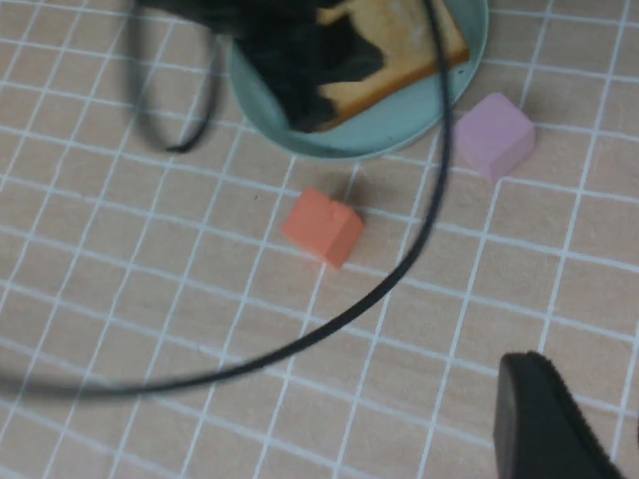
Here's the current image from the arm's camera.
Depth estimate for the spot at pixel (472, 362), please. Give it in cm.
37.1 cm
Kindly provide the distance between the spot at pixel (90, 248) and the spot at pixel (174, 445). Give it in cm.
16.8 cm
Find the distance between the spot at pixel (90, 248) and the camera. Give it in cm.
49.1 cm
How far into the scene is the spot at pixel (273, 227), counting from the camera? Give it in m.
0.445 m
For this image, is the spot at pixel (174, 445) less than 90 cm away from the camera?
yep
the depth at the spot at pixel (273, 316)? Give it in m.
0.424 m
